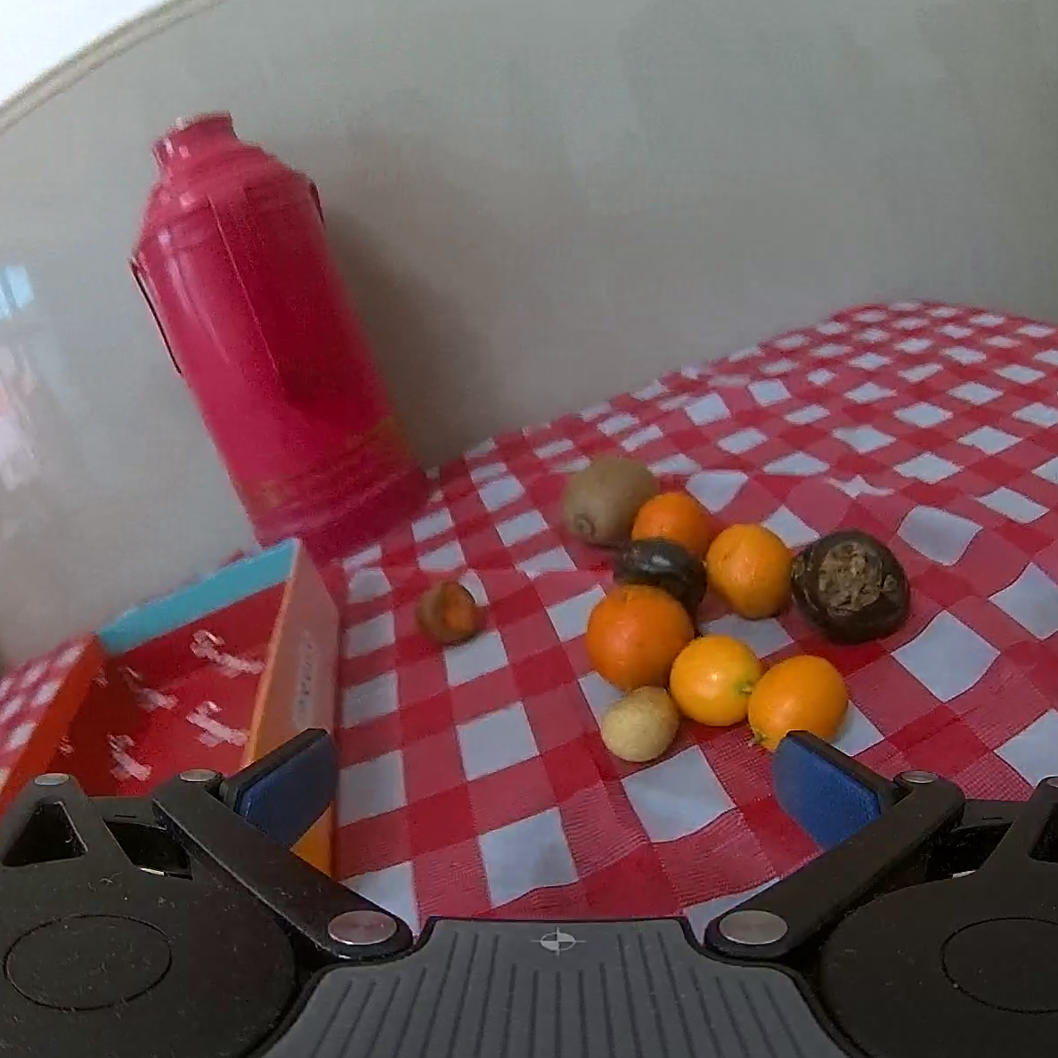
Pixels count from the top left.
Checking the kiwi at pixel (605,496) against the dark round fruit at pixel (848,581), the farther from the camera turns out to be the kiwi.
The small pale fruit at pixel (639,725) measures 0.028 metres across.
